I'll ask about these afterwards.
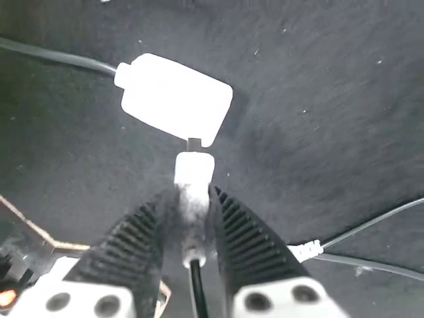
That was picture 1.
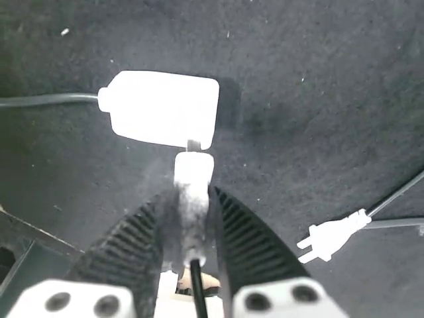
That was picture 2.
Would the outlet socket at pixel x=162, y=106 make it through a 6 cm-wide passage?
yes

